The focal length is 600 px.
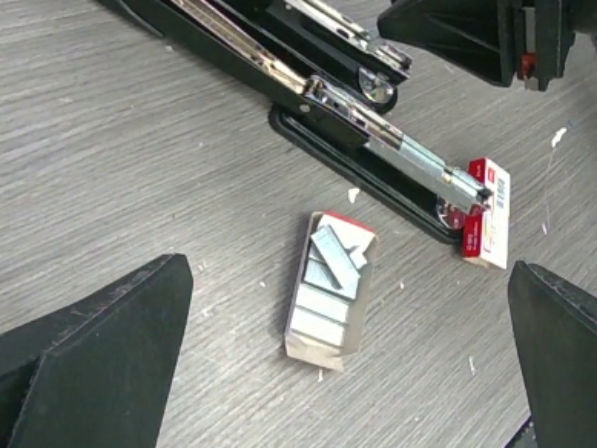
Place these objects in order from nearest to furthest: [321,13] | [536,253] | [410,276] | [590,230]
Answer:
[321,13], [410,276], [536,253], [590,230]

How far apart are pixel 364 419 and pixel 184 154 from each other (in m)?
0.171

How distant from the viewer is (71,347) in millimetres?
92

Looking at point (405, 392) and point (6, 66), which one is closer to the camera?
point (6, 66)

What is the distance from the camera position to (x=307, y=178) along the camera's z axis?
0.343 metres

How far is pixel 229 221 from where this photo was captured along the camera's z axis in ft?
1.023

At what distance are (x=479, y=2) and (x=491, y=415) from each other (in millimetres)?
258

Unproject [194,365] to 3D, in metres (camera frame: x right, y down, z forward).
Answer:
(-0.048, 0.066, 0.287)

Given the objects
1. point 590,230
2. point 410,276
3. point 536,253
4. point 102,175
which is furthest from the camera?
point 590,230

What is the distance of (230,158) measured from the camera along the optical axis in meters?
0.320

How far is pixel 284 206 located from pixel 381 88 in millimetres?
103

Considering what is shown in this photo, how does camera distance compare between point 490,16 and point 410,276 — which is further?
point 410,276

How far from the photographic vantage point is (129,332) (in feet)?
0.370

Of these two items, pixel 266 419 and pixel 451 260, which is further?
pixel 451 260

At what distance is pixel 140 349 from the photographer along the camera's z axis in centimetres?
11.8

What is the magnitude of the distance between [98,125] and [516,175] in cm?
30.4

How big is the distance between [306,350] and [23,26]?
203 millimetres

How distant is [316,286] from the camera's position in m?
0.324

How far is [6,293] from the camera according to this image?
0.831ft

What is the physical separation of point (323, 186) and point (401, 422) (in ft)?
0.466

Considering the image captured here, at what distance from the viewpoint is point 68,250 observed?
0.881 feet

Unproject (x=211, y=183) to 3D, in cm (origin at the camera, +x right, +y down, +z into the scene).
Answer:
(-4.4, -2.1, 31.1)

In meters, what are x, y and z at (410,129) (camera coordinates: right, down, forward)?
(0.075, -0.063, 0.395)
